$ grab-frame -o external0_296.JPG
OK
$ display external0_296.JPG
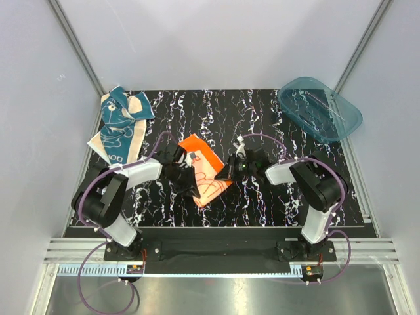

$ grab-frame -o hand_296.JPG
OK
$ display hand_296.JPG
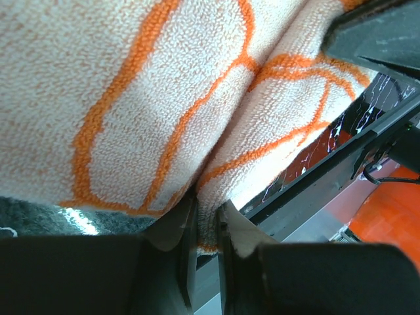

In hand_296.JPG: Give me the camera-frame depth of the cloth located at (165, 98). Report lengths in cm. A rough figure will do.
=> 8 cm.
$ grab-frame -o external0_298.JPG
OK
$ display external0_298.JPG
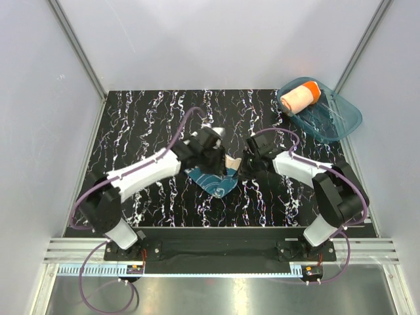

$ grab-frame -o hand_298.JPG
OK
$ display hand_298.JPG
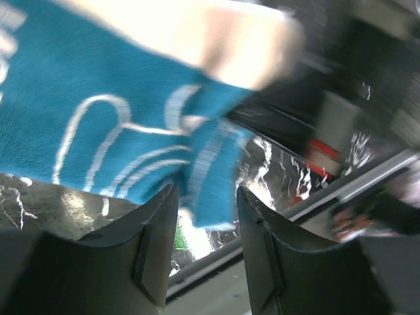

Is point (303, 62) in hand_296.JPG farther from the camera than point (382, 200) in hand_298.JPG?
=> No.
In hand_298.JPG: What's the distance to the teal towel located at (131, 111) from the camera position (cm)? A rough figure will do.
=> 22 cm.
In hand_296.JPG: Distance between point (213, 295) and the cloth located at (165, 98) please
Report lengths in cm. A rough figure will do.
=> 36 cm.
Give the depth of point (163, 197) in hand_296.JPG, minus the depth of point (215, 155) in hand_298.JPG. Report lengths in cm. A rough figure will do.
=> -12 cm.
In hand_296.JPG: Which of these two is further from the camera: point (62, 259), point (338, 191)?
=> Point (338, 191).
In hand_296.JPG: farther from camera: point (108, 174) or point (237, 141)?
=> Point (237, 141).
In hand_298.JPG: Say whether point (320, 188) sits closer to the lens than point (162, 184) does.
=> No.
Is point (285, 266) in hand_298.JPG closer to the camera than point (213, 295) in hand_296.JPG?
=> Yes.
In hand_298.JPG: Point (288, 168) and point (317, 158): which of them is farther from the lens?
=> Point (288, 168).
